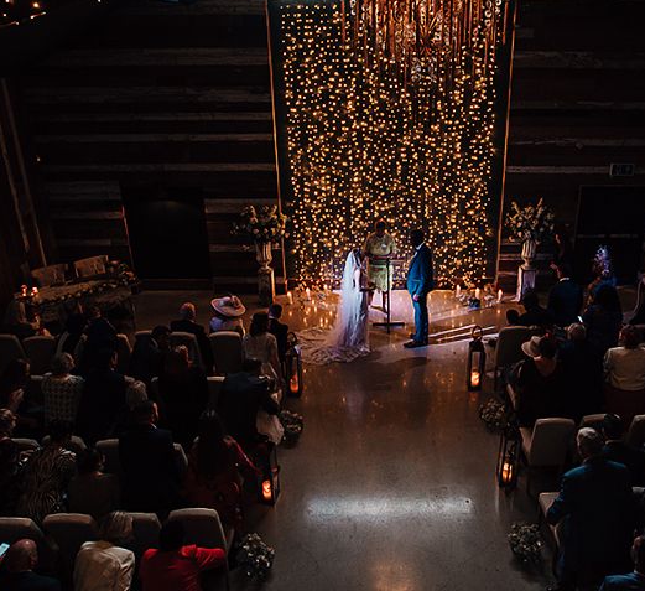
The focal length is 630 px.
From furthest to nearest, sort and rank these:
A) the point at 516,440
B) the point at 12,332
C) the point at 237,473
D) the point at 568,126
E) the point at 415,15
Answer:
the point at 568,126, the point at 12,332, the point at 516,440, the point at 237,473, the point at 415,15

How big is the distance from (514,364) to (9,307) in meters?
6.34

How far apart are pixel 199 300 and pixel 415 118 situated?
4647mm

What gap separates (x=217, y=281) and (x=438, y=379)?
444cm

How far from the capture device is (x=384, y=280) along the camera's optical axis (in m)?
9.43

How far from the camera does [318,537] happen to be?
18.6ft

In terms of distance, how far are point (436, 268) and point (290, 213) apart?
2.62m

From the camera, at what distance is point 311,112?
381 inches

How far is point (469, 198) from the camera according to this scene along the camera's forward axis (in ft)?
33.2

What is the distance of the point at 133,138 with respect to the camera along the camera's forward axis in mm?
9909

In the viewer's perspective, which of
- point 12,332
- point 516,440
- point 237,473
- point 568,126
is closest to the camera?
point 237,473

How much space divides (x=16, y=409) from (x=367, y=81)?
6674 millimetres

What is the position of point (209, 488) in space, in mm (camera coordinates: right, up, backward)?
(-874, -1487, -4961)

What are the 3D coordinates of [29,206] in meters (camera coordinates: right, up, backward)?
(-4.79, 1.46, -10.06)

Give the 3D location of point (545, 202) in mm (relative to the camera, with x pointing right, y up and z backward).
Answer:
(3549, 1489, -10068)

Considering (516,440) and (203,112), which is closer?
(516,440)

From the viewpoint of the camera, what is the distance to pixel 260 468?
19.7 feet

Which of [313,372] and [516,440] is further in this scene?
[313,372]

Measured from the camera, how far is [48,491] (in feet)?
15.1

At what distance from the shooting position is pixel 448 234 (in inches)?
408

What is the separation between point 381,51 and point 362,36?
0.98 feet

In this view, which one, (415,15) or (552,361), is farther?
(552,361)

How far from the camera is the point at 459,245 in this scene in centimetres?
1042
